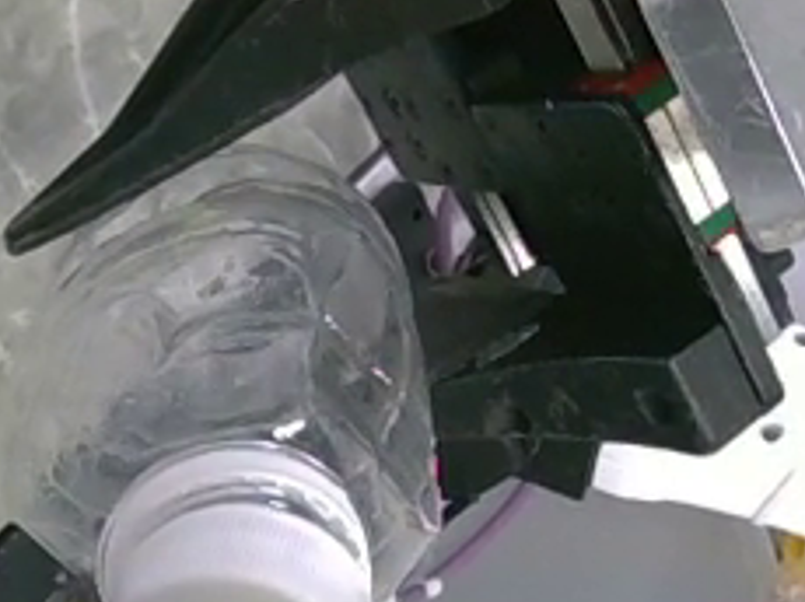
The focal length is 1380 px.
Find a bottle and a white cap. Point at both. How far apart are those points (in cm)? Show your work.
Bottle: pixel (225, 421), depth: about 17.0 cm
White cap: pixel (232, 561), depth: about 14.4 cm
Gap in the image plane: about 1.6 cm
Depth gap = 17.0 - 14.4 = 2.6 cm
Total distance = sqrt(gap in the image plane^2 + depth gap^2) = sqrt(1.6^2 + 2.6^2) = 3.1 cm
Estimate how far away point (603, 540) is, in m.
0.71
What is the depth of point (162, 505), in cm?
15.5
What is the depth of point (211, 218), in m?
0.21
